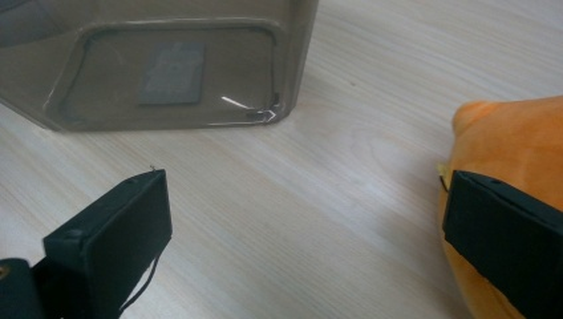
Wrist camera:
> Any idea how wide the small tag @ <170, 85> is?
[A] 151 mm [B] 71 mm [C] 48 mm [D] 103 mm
[C] 48 mm
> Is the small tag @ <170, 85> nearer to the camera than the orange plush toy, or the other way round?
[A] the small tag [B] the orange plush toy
[B] the orange plush toy
